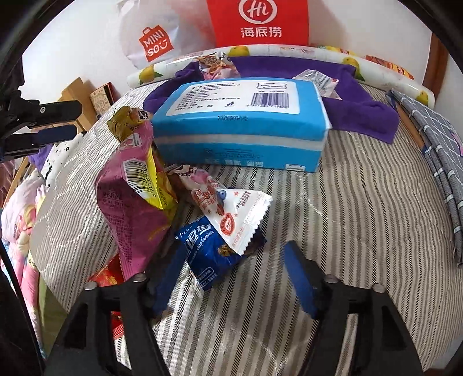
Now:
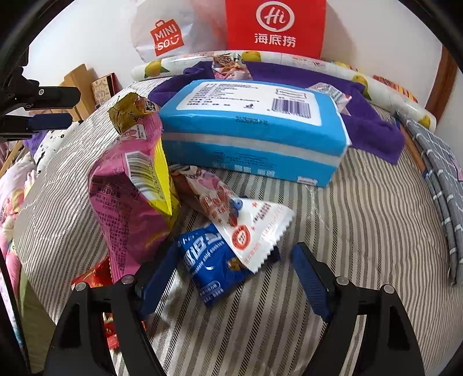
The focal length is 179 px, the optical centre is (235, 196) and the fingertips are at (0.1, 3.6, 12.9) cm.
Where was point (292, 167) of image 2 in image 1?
[278, 155]
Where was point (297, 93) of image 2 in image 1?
[278, 84]
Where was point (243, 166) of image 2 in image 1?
[233, 160]
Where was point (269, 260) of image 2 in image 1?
[257, 243]
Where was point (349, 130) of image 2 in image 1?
[333, 114]
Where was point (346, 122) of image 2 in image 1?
[330, 106]
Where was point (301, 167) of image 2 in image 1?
[287, 155]
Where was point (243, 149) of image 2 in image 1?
[229, 144]
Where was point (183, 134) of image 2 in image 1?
[174, 136]
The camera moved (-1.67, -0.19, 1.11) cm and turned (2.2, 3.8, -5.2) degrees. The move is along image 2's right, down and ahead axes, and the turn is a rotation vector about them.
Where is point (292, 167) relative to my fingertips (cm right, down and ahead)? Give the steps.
Same point in image 1: (278, 155)
Lens distortion: small
Without the rotation = (278, 155) rotated by (-2.2, -3.8, 5.2) degrees = (268, 166)
Disparity in x = 268 - 292 = -24 px
Pixels from centre = 268 - 235 = 33 px
Depth = (focal length * move right - pixels from centre * move ahead) / disparity = (179 * (-1.67) - 33 * 1.11) / (-24) = (-298.93 - 36.63) / (-24) = -335.56 / (-24) = 14.0 cm
Right of the camera: about 4.7 cm
Down from the camera: about -2.4 cm
Offset = (right, down, depth) - fingertips = (4.7, -2.4, 14.0) - (0.1, 3.6, 12.9) = (4.6, -6.0, 1.1) cm
Is that point where the fingertips would close? no
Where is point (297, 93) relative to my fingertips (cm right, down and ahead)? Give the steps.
Same point in image 1: (278, 84)
Lens distortion: too large to triangulate
Depth by eye: about 13.6 cm
Right of the camera: about 5.7 cm
Down from the camera: about -9.4 cm
Offset = (right, down, depth) - fingertips = (5.7, -9.4, 13.6) - (0.1, 3.6, 12.9) = (5.6, -13.0, 0.7) cm
Is that point where the fingertips would close? no
